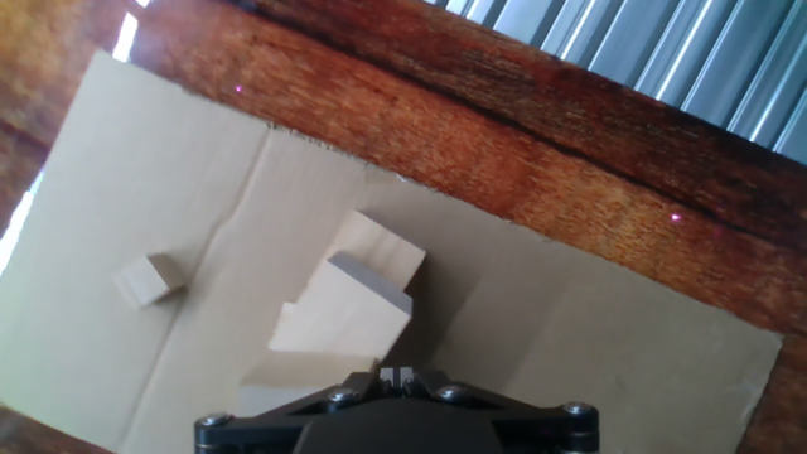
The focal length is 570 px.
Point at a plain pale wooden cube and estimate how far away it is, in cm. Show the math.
Location: (351, 314)
Opposite edges: (301, 296), (386, 352)
Size in pixels = √((386 - 301)² + (352 - 296)²) = 102 px
True size ≈ 5.8 cm
Distance from the camera = focal length × true size / size in pixels = 570 × 5.8 / 102 = 32.4 cm
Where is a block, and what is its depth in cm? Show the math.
Location: (149, 279)
Opposite edges: (137, 260), (159, 299)
Size in pixels = √((159 - 137)² + (299 - 260)²) = 45 px
True size ≈ 3.2 cm
Distance from the camera = focal length × true size / size in pixels = 570 × 3.2 / 45 = 40.5 cm
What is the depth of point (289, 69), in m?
0.45
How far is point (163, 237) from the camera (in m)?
0.45
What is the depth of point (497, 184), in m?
0.45
